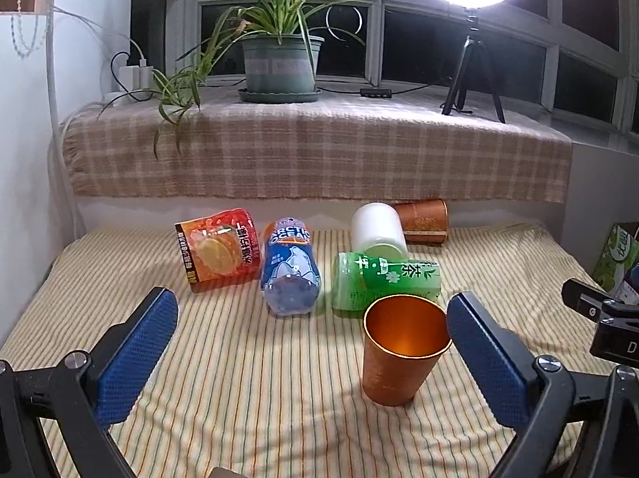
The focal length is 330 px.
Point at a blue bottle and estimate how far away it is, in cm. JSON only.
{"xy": [290, 271], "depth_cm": 32.2}
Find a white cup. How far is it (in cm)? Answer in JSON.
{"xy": [377, 229], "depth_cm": 39.9}
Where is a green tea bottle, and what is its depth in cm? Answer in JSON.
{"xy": [385, 278], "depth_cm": 32.9}
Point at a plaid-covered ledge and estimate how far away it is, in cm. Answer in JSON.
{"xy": [308, 152], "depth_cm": 46.1}
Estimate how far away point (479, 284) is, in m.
0.393
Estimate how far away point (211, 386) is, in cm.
25.2
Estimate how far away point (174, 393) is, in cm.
23.8
